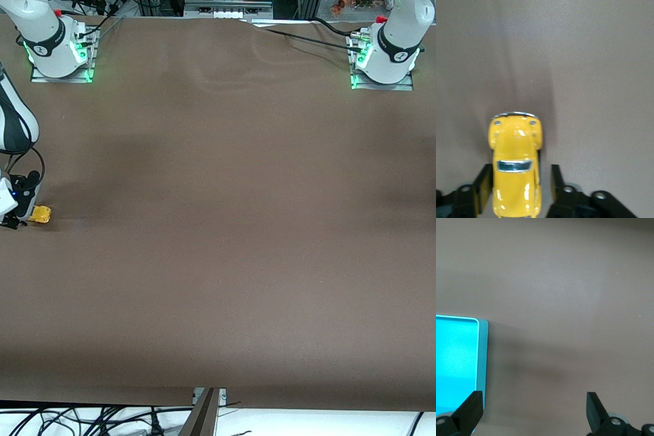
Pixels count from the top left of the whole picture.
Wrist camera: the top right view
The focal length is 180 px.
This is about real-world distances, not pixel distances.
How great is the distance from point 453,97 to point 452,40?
0.161ft

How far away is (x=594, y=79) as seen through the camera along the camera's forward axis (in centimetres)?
16.5

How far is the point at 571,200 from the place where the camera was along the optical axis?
0.10m

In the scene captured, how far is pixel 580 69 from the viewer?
0.533ft

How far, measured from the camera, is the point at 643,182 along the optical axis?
18.4 cm

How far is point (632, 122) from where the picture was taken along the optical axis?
17.4 centimetres

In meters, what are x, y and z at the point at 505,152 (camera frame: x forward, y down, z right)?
(0.134, 0.034, -0.031)

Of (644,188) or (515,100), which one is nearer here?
(515,100)

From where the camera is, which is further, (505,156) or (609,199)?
(505,156)

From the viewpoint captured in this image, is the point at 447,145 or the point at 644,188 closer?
the point at 447,145

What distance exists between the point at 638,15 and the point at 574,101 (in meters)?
0.10

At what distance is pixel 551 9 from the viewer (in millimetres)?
153

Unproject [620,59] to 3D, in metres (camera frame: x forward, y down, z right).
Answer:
(0.165, -0.046, 0.070)

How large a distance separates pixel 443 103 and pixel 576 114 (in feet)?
0.40

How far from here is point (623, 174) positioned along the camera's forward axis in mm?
180

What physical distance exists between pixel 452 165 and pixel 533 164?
8.3cm

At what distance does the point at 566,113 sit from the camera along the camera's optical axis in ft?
0.55

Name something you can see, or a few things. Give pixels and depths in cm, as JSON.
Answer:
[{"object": "car", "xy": [515, 149], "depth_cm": 13.5}]
